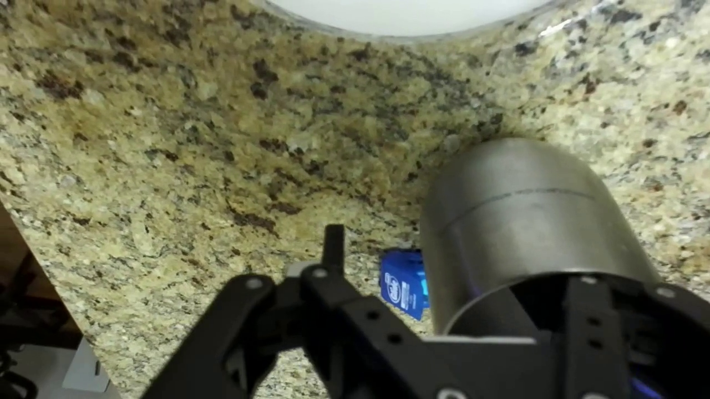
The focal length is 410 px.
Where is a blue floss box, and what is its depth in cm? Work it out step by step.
Position in the image: (400, 285)
Endpoints: (400, 249), (406, 313)
Size in the image = √((406 − 400)² + (313 − 249)²) = 64 px
True size ≈ 4.2 cm
Depth = focal length × true size / size in the image = 410 × 4.2 / 64 = 26.9 cm
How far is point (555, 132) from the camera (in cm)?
20.9
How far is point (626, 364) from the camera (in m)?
0.08
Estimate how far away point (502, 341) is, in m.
0.10
